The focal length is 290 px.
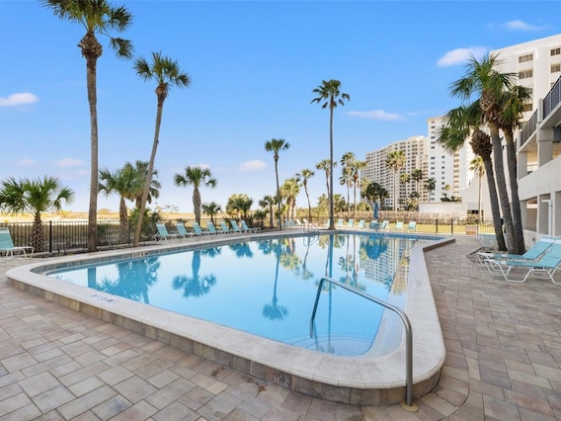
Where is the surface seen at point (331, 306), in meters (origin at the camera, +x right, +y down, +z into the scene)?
(1.00, 1.91, 5.84)

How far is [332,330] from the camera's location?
4.69 m

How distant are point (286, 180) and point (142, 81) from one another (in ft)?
92.7

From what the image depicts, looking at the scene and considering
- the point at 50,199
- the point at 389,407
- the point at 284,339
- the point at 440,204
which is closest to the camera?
the point at 389,407

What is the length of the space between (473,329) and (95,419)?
4155mm

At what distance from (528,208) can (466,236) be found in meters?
6.64

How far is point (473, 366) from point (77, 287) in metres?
5.79

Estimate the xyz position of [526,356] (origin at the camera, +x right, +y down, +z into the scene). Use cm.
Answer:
(251, 149, 308)

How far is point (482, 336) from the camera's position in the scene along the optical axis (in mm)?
3589

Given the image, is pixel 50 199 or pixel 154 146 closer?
pixel 50 199

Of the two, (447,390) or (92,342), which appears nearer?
(447,390)

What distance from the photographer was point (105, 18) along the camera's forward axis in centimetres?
1004

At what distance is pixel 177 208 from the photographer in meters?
24.6

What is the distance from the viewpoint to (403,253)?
12321 millimetres

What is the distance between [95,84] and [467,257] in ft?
46.3

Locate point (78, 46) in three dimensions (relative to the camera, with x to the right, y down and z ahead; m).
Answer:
(-6.89, -5.57, 9.80)

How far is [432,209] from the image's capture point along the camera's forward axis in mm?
44579

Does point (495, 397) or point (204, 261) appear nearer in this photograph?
point (495, 397)

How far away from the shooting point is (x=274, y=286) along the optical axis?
744 centimetres

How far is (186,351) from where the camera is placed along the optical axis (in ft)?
9.96

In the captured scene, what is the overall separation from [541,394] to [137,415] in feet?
10.2

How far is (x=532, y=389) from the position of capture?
249 centimetres

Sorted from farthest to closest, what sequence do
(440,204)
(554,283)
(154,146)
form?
(440,204) → (154,146) → (554,283)
